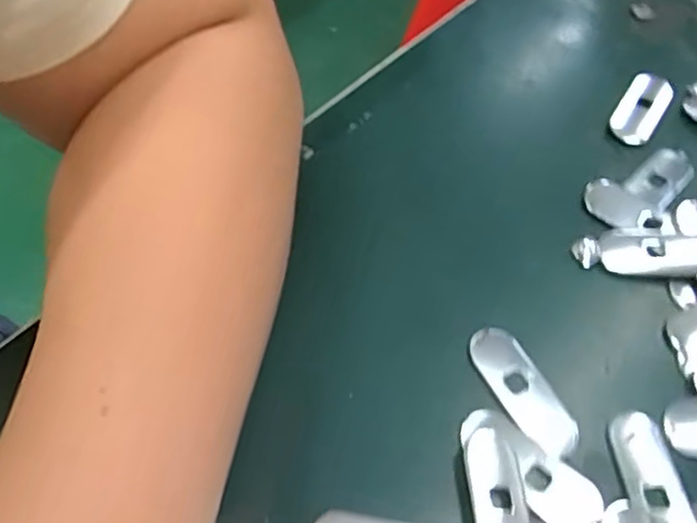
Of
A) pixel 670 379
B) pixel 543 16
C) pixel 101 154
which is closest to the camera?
pixel 101 154

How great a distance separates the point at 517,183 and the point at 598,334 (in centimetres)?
7.5

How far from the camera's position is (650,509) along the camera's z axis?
0.217 meters

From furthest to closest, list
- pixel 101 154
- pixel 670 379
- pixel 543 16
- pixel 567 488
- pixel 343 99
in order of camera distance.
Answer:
pixel 543 16, pixel 343 99, pixel 670 379, pixel 567 488, pixel 101 154

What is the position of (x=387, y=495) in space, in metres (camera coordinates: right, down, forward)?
(0.012, 0.074, 0.212)

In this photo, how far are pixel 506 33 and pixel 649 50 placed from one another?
0.252ft

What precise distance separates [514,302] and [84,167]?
160 mm

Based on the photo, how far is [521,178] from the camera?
0.293 m

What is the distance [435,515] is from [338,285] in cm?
8.9

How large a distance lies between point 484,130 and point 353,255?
0.094 m

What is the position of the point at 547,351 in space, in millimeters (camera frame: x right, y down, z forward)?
(73, 33, 246)

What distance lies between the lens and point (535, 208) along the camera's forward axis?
0.934 ft

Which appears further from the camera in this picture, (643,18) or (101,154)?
(643,18)

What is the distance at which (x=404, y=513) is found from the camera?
0.209 metres

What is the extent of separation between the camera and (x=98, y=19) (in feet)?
0.614

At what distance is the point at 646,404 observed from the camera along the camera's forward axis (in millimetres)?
237

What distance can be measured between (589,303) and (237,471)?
14.6 centimetres

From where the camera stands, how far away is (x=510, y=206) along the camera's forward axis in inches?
11.17

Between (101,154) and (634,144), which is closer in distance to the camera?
(101,154)

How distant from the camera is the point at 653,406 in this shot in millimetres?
237

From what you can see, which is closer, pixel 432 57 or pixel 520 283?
pixel 520 283

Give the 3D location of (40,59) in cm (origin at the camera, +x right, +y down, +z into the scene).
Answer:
(-8.7, -5.7, 18.8)

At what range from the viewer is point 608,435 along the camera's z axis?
0.754 ft
